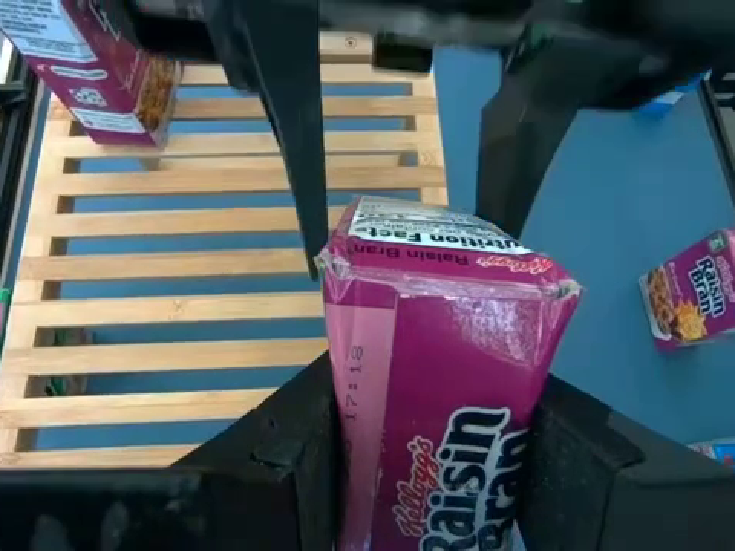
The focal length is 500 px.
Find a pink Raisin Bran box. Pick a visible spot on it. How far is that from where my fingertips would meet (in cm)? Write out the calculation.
Where the fingertips would meet: at (419, 366), depth ≈ 11.0 cm
Pink Raisin Bran box: at (449, 303), depth ≈ 7.1 cm
Forward = object depth - fingertip depth = 7.1 - 11.0 = -3.9 cm
Right of the fingertips ≈ 0.1 cm
Down from the fingertips ≈ -1.6 cm
Distance = √(forward² + right² + down²) = √((-3.9)² + 0.1² + (-1.6)²) = 4.2 cm
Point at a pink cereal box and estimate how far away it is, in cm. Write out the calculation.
Location: (721, 290)
Edge pixels: (706, 239), (731, 332)
Size in pixels = √((731 - 706)² + (332 - 239)²) = 96 px
True size ≈ 7.2 cm
Depth = focal length · true size / size in pixels = 500 · 7.2 / 96 = 37.5 cm
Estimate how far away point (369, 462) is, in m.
0.080
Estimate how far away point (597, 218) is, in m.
0.495
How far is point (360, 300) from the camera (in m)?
0.071
